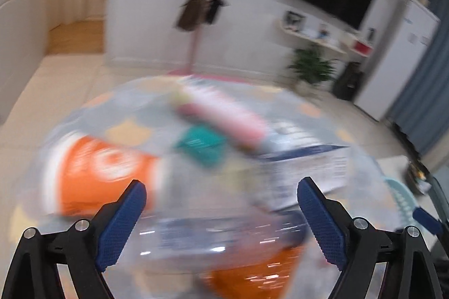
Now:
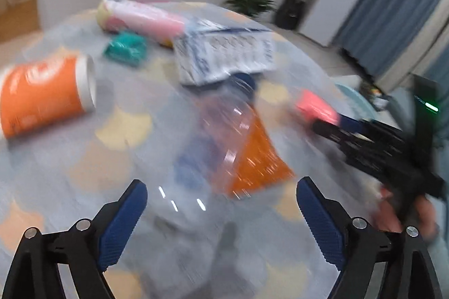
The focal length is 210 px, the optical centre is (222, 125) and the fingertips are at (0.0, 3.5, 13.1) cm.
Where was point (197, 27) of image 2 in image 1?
[276, 136]
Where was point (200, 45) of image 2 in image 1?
[281, 172]
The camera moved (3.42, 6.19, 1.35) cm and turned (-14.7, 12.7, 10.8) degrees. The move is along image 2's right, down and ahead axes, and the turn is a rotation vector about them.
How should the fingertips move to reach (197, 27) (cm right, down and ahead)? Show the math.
Same point in image 1: (276, 136)
Lens distortion: too large to triangulate
Depth ~ 22.7 cm
Right of the camera ~ -2.9 cm
Down from the camera ~ -11.7 cm
From the fingertips = (right, down, depth) - fingertips = (-2.9, -11.7, 22.7) - (0.0, 3.5, 13.1) = (-2.9, -15.2, 9.6) cm
Is that point where the fingertips would close? no
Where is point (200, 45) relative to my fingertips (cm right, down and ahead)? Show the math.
Same point in image 1: (281, 172)
Lens distortion: too large to triangulate
Depth ~ 19.2 cm
Right of the camera ~ -2.1 cm
Down from the camera ~ -7.8 cm
From the fingertips = (right, down, depth) - fingertips = (-2.1, -7.8, 19.2) - (0.0, 3.5, 13.1) = (-2.1, -11.3, 6.1) cm
Is that point where the fingertips would close? no
